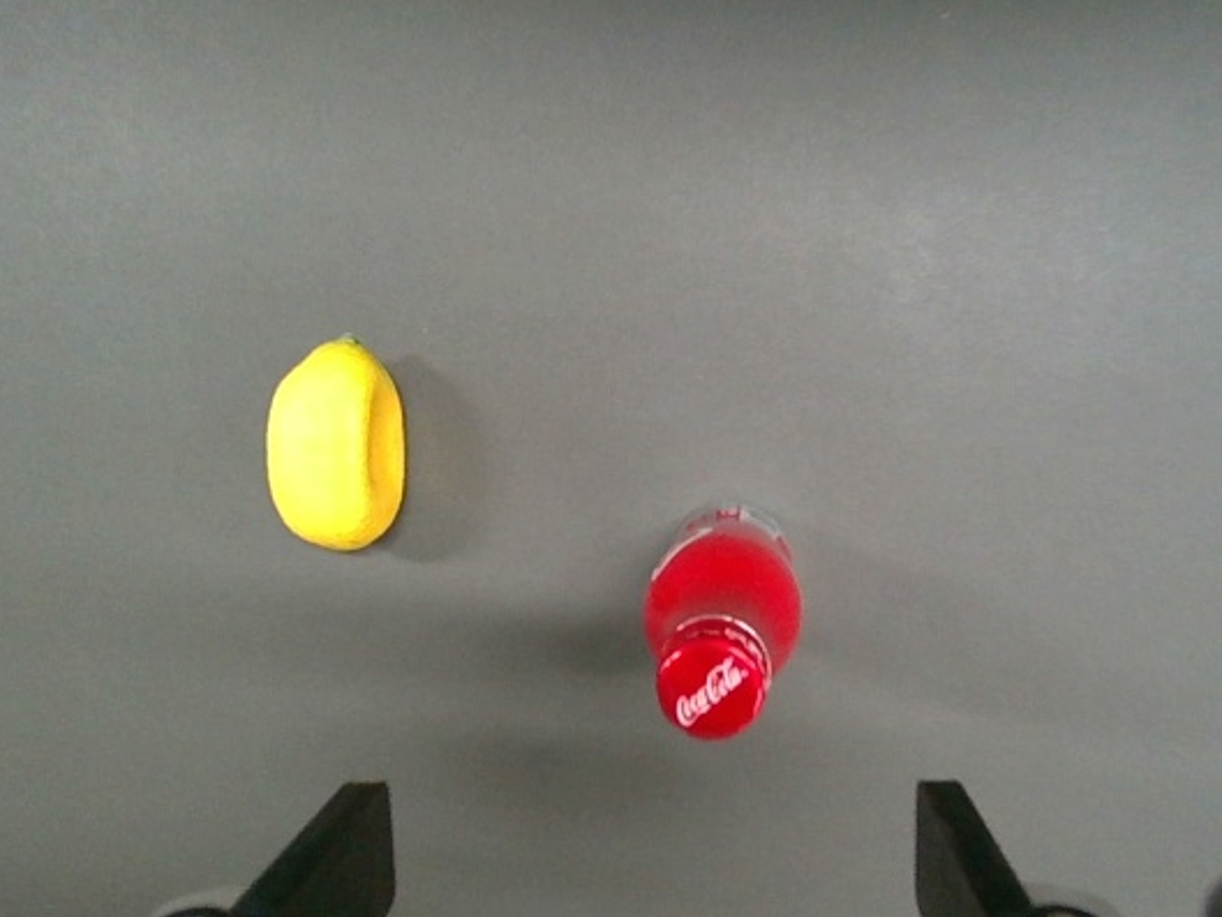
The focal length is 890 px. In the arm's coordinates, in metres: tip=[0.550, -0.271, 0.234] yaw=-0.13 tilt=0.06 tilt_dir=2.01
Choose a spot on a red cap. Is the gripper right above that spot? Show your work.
Red cap: pixel (712, 671)
Going straight down, the gripper lands at: (666, 701)
Error right in the image ~ 0.011 m
Error up in the image ~ 0.008 m
Image right, in the arm's axes = (cos(yaw), sin(yaw)) = (cos(-0.13), sin(-0.13)) = (0.992, -0.130)
Image up, in the arm's axes = (-sin(yaw), cos(yaw)) = (0.130, 0.992)
Move = error right * image right + error up * image up = 0.011 * (0.992, -0.130) + 0.008 * (0.130, 0.992) = (0.012, 0.007) m
New position = tip + move = (0.550, -0.271) + (0.012, 0.007) = (0.562, -0.264) m
Length of the move = sqrt(0.012**2 + 0.007**2) = 0.014 m
Lined up (within 0.02 m)? 0.014 < 0.02, so yes
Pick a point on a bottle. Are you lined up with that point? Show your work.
Bottle: pixel (721, 613)
Going straight down, the gripper lands at: (666, 701)
Error right in the image ~ 0.013 m
Error up in the image ~ 0.017 m
Image right, in the arm's axes = (cos(yaw), sin(yaw)) = (cos(-0.13), sin(-0.13)) = (0.992, -0.130)
Image up, in the arm's axes = (-sin(yaw), cos(yaw)) = (0.130, 0.992)
Move = error right * image right + error up * image up = 0.013 * (0.992, -0.130) + 0.017 * (0.130, 0.992) = (0.015, 0.015) m
New position = tip + move = (0.550, -0.271) + (0.015, 0.015) = (0.565, -0.256) m
Length of the move = sqrt(0.015**2 + 0.015**2) = 0.021 m
Lined up (within 0.02 m)? 0.021 >= 0.02, so no
